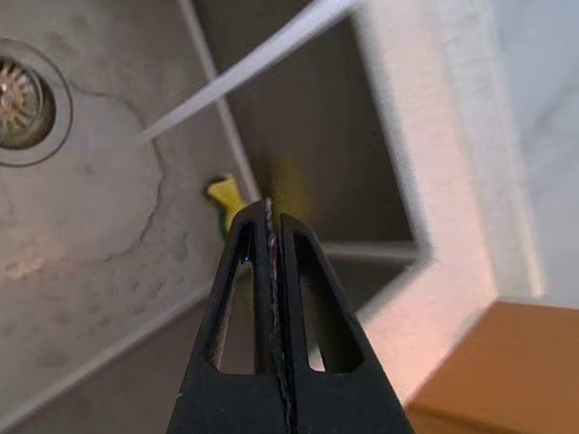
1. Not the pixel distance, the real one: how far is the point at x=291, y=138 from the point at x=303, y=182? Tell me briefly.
Close to 50mm.
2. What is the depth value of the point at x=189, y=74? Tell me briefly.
592mm.
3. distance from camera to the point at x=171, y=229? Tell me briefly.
The point at x=171, y=229 sits about 563mm away.
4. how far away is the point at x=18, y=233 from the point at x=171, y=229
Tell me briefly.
170mm or so.
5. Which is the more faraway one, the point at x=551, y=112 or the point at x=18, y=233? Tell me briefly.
It's the point at x=551, y=112.
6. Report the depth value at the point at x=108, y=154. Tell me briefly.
Estimated at 512mm.
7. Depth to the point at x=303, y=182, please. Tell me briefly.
Somewhere near 578mm.
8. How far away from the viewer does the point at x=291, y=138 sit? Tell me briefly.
Depth: 561mm.
